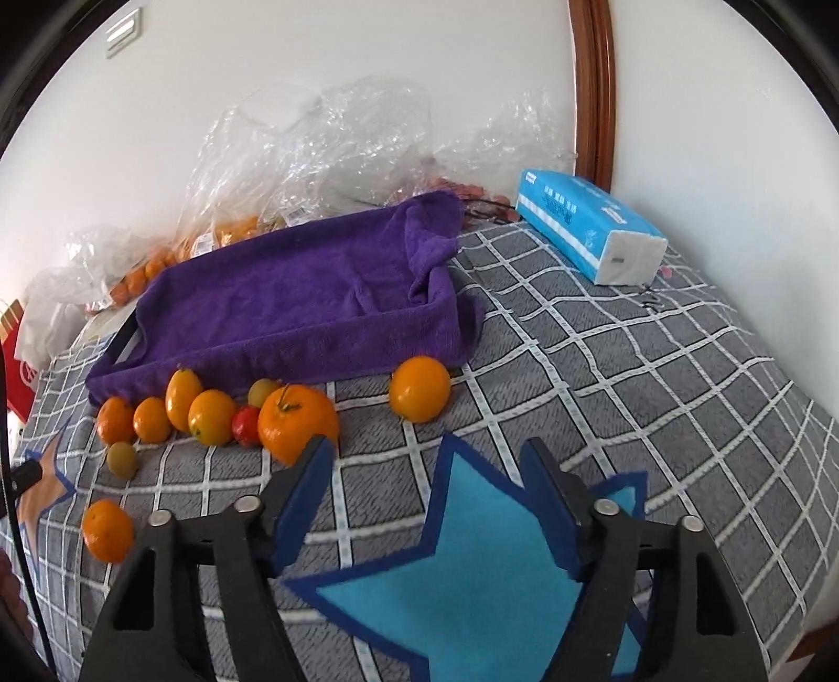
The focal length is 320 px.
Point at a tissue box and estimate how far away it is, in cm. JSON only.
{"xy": [601, 235], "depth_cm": 21.6}
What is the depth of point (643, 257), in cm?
22.7
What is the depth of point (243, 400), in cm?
18.6
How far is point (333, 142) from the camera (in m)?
0.304
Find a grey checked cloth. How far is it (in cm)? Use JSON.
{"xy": [656, 380], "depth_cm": 16.9}
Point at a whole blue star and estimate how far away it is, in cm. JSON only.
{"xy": [479, 602], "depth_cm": 10.0}
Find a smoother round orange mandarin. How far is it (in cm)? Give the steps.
Location: (420, 382)
Edge pixels: (404, 419), (434, 359)
Apparent size = sqrt((434 - 404)^2 + (419 - 359)^2) = 67 px
True size ≈ 3.5 cm
Depth = focal length * true size / apparent size = 320 * 3.5 / 67 = 16.7 cm
